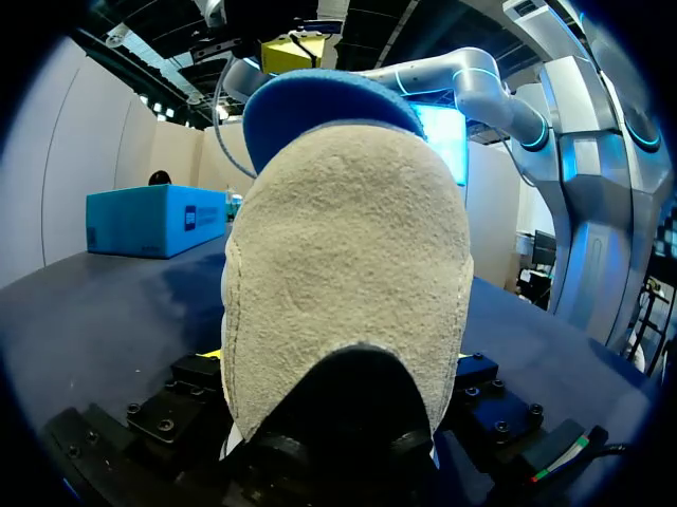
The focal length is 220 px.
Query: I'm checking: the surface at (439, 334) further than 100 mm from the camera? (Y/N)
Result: N
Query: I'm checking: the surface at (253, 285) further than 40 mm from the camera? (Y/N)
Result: Y
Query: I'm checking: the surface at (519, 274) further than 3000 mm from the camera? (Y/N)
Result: N
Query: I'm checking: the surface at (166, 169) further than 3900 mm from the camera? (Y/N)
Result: N
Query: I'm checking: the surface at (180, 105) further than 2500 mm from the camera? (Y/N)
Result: Y
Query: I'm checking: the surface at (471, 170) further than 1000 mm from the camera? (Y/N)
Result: Y
